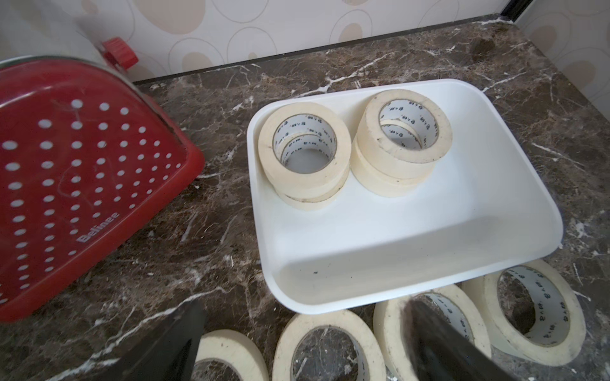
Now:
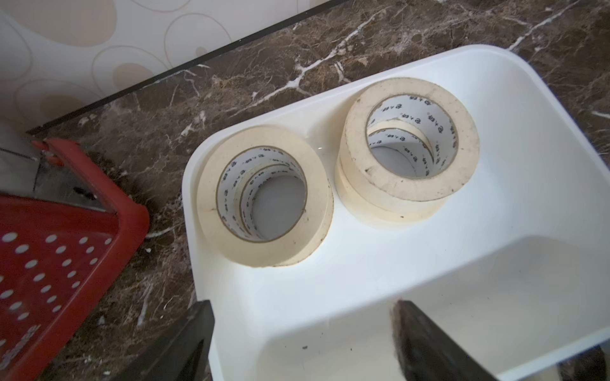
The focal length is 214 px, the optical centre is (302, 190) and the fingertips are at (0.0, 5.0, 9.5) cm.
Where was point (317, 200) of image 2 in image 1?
[343, 152]
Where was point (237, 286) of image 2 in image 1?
[272, 216]
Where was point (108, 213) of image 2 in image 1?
[181, 146]
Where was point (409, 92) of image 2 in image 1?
[409, 99]
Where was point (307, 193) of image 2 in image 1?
[337, 147]
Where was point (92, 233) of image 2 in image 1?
[172, 153]
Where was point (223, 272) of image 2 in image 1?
[266, 199]
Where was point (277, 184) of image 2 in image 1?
[304, 153]
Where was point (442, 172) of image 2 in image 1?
[427, 148]
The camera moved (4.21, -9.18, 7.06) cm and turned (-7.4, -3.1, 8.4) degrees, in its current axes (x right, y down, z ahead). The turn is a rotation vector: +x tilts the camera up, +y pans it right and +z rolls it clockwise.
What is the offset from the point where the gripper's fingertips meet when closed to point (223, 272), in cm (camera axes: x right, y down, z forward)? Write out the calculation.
Match in image 1: (266, 199)
Lens distortion: small
Without the rotation = (266, 199) rotated by (7.4, 3.1, -8.4) degrees = (277, 176)
Shift in y = 176 − 272 = -96 px
Pixels from centre = 176 − 190 = -14 px
Depth = (focal length × move down − pixels from centre × move ahead) ÷ shift = (214 × (-9.18) − (-14) × 7.06) ÷ (-96) = (-1964.52 − (-98.84)) ÷ (-96) = -1865.68 ÷ (-96) = 19.4 cm
Right of the camera ≈ -7.2 cm
Down from the camera ≈ 7.0 cm
Offset = (right, down, depth) − fingertips = (-7.2, 7.0, 19.4) − (0.0, 5.0, 9.5) = (-7.2, 2.0, 9.9) cm
Is that point where the fingertips would close? no
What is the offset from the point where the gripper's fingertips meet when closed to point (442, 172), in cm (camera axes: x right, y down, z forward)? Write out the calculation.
Match in image 1: (427, 148)
Lens distortion: small
Without the rotation = (427, 148) rotated by (7.4, 3.1, -8.4) degrees = (438, 96)
Shift in y = 96 − 172 = -76 px
Pixels from centre = 96 − 190 = -94 px
Depth = (focal length × move down − pixels from centre × move ahead) ÷ shift = (214 × (-9.18) − (-94) × 7.06) ÷ (-76) = (-1964.52 − (-663.64)) ÷ (-76) = -1300.88 ÷ (-76) = 17.1 cm
Right of the camera = (x − centre x) × depth ÷ focal length = (442 − 302) × 17.1 ÷ 214 = 11.2 cm
Down from the camera = (y − centre y) × depth ÷ focal length = (172 − 190) × 17.1 ÷ 214 = -1.4 cm
Offset = (right, down, depth) − fingertips = (11.2, -1.4, 17.1) − (0.0, 5.0, 9.5) = (11.2, -6.4, 7.6) cm
Is that point where the fingertips would close? no
